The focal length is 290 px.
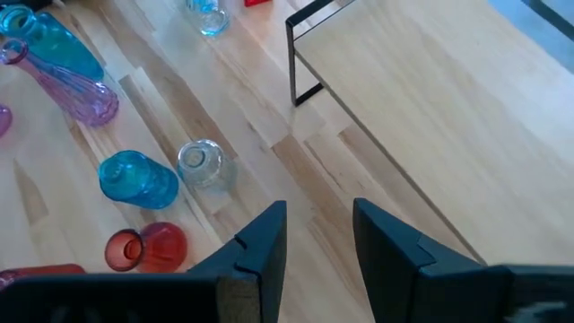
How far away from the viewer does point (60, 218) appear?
1.373ft

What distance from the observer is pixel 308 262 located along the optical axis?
389 mm

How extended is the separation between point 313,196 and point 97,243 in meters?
0.31

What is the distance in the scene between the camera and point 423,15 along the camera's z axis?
1.016 ft

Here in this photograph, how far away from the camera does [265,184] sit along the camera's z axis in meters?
0.42

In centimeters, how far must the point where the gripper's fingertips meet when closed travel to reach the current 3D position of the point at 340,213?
30.5

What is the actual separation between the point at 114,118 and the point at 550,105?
0.56 metres

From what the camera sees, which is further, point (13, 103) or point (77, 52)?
point (13, 103)

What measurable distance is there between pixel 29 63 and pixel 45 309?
43.2 centimetres

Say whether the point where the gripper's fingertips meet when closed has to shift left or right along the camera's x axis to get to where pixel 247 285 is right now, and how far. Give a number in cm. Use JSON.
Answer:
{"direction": "left", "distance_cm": 1.8}

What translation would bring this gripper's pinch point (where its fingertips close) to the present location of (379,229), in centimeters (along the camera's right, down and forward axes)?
(1.3, 0.0, -3.1)

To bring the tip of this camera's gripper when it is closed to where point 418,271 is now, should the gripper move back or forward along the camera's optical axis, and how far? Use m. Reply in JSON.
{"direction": "back", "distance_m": 0.049}

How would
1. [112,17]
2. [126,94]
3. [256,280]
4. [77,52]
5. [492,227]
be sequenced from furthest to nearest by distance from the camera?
[112,17], [126,94], [77,52], [492,227], [256,280]

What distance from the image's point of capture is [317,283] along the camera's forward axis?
0.38 metres

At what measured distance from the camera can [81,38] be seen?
0.50 meters

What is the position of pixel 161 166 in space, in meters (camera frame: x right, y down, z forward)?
(-0.179, 0.007, 0.397)

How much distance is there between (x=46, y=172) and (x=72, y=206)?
0.07 m

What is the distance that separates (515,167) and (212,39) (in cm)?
46.0

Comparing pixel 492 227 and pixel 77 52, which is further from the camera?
pixel 77 52

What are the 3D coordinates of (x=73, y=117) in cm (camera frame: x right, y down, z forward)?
(-35.3, -6.9, 46.1)

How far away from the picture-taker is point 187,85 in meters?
0.47

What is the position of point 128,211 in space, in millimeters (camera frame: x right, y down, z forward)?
(-237, 72, 417)

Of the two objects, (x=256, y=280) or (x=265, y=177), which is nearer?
(x=256, y=280)

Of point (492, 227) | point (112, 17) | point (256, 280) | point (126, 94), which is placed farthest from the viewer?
point (112, 17)

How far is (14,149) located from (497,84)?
66.1 centimetres

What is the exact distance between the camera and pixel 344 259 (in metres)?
0.39

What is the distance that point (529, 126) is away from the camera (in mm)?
272
